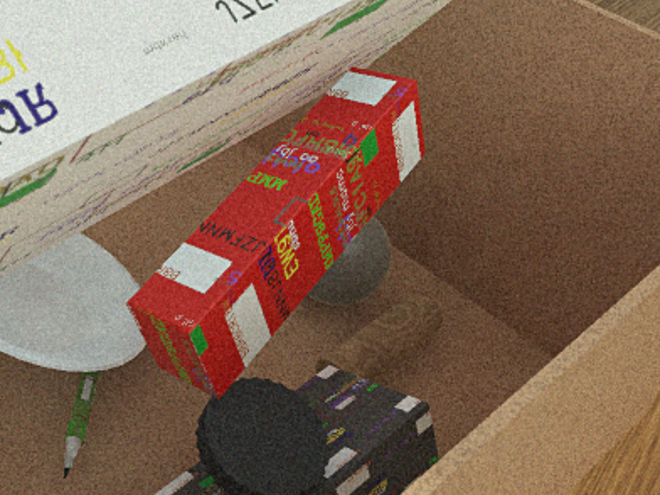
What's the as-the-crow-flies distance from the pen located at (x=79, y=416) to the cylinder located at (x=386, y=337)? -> 7.4 inches
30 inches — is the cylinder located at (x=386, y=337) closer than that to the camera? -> yep
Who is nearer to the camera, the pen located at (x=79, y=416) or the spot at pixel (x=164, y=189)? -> the pen located at (x=79, y=416)
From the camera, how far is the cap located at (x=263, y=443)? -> 14.7 inches
